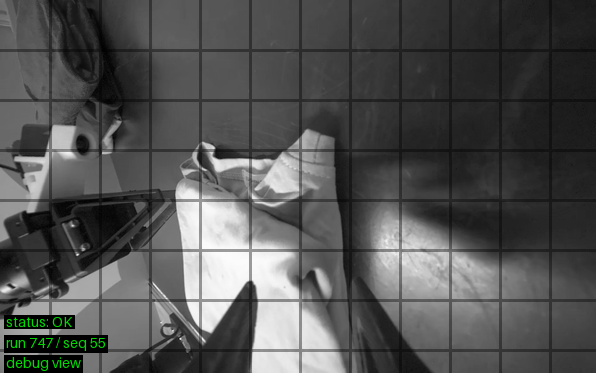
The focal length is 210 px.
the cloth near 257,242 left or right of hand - left
